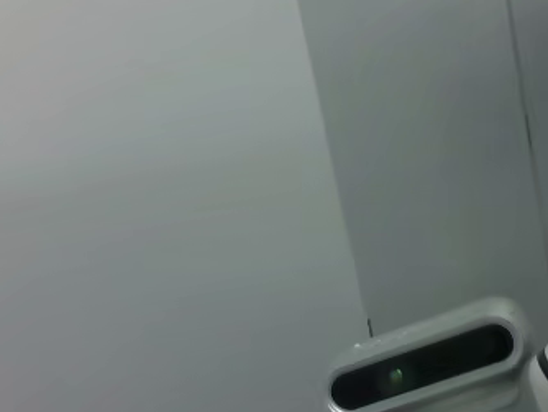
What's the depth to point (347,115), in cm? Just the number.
89.8

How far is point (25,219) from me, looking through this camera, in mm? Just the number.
869

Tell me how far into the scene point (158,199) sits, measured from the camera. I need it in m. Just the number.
0.873

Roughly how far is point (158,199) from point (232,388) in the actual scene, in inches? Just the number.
7.4

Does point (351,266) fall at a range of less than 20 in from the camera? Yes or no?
No

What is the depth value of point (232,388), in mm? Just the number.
913

